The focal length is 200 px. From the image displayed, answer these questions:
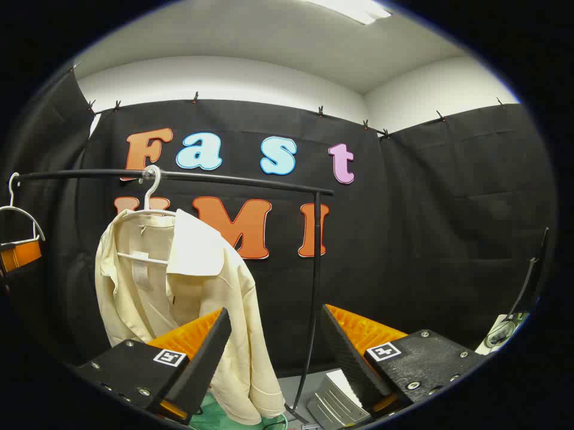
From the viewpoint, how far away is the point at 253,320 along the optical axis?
0.834 ft

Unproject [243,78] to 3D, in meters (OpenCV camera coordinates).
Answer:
(-0.300, -1.215, 1.097)

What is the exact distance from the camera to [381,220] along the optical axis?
125.5cm

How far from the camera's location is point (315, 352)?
1.028 m

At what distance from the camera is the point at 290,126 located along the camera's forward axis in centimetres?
107.5

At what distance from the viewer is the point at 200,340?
0.084 m

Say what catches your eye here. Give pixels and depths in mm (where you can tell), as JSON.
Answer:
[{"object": "shirt", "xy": [185, 280], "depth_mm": 234}, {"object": "hamper", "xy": [211, 417]}]

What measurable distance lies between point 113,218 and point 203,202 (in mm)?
548

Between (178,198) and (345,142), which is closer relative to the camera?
(178,198)

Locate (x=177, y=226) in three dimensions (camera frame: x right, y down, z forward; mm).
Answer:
(-148, 18, 230)

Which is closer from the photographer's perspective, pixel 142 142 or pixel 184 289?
pixel 184 289

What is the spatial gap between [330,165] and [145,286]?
3.731 ft

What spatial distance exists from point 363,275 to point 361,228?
0.362 meters

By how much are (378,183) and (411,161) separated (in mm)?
359

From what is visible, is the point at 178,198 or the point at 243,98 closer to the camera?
the point at 178,198

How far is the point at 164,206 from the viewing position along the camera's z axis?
779 millimetres

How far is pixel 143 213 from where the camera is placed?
28.3 centimetres

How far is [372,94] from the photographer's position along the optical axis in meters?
2.038
